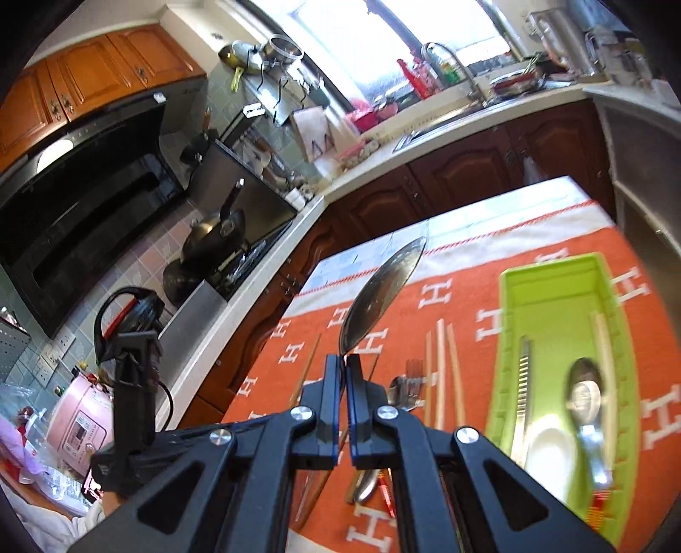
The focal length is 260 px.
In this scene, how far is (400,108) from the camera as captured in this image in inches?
43.30

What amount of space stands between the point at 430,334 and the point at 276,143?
3.638ft

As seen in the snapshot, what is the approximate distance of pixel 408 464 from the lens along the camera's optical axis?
0.181ft

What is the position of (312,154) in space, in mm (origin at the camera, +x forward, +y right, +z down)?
(1024, -126, -607)

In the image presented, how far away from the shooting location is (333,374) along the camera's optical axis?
0.102 meters

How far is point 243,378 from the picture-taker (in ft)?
1.890

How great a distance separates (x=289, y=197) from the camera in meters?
0.968

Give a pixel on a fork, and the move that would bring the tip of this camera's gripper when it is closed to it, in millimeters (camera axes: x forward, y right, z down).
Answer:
(413, 374), offset (145, 79, 55)

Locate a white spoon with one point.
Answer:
[549, 447]

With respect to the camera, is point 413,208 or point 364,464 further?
point 413,208

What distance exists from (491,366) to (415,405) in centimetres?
8.7

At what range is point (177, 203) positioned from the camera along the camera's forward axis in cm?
99.8

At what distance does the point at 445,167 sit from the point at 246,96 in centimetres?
91.3

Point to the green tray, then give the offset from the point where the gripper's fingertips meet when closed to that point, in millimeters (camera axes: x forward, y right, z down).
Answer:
(549,294), offset (83, 220, -35)

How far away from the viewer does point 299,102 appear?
40.79 inches

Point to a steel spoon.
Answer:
(585, 391)

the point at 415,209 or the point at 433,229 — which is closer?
the point at 433,229

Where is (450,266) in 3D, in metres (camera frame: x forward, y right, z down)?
(0.369, 0.165, -0.040)

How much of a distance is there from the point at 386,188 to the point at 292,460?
36.28 inches

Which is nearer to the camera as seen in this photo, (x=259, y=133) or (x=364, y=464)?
(x=364, y=464)

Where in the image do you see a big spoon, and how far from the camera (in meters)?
[383,294], 0.123 meters

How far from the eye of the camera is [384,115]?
1.135 m
